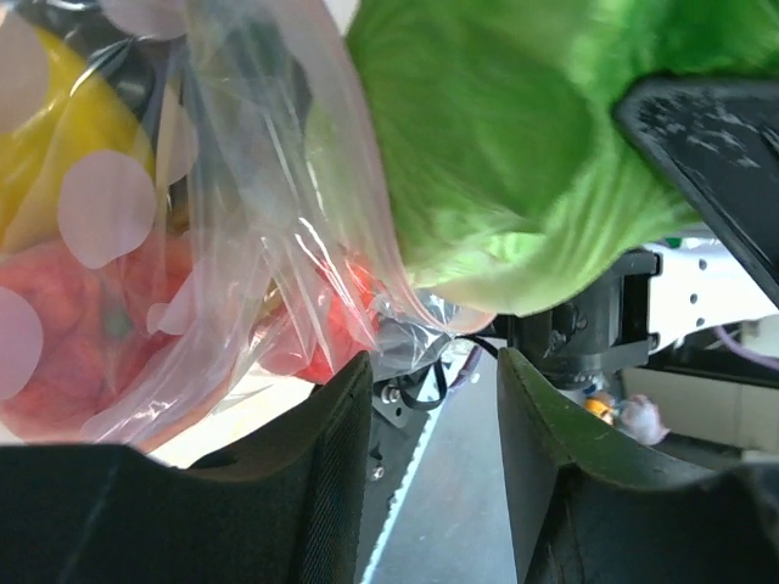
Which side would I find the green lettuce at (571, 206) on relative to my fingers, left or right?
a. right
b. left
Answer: a.
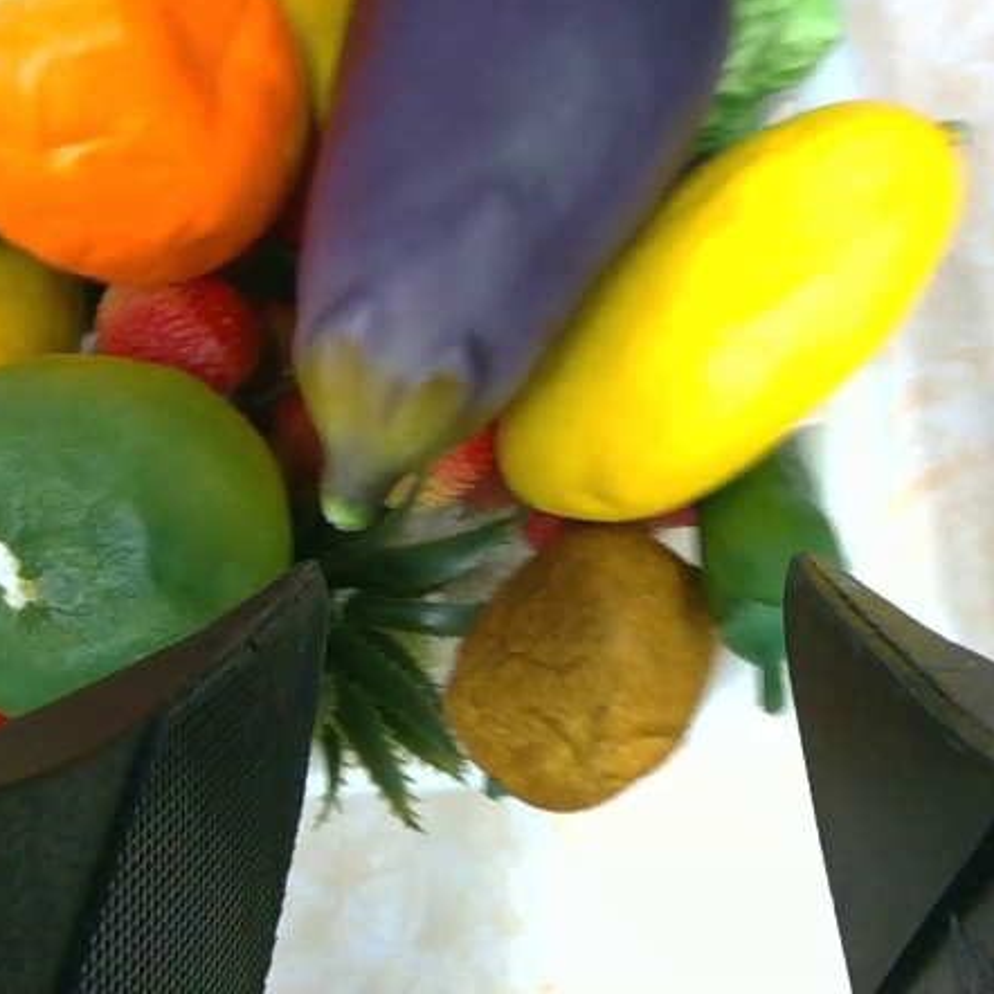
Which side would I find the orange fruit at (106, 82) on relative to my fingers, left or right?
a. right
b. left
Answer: b.
